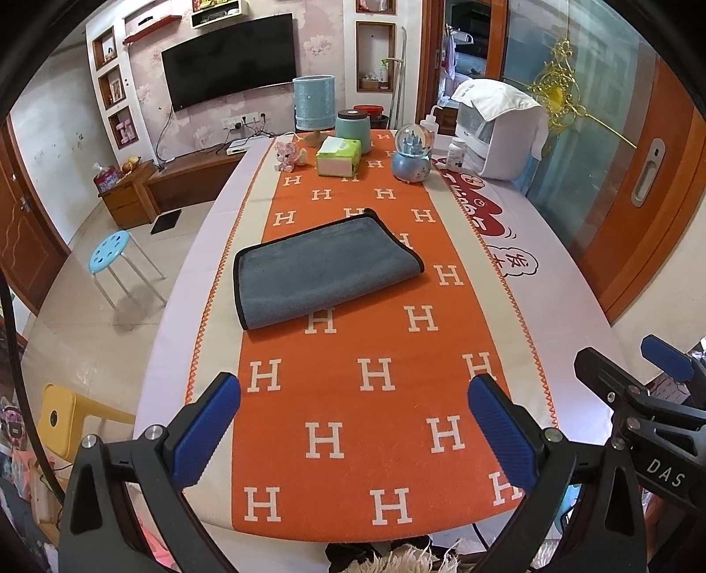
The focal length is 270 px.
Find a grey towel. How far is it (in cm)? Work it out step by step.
Pixel: (324, 269)
Endpoints: (234, 296), (401, 241)
Apparent size = sqrt((401 - 234)^2 + (296 - 241)^2) = 176 px
Physical size ≈ 29.7 cm
Depth = focal length * physical size / apparent size = 270 * 29.7 / 176 = 45.6 cm
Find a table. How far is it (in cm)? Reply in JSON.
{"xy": [564, 273], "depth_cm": 45.8}
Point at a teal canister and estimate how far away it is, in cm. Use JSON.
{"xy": [353, 124], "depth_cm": 66.0}
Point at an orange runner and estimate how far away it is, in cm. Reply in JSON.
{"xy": [375, 396], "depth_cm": 32.5}
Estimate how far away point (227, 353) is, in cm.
36.2
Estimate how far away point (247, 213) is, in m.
0.572
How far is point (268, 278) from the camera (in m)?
0.432
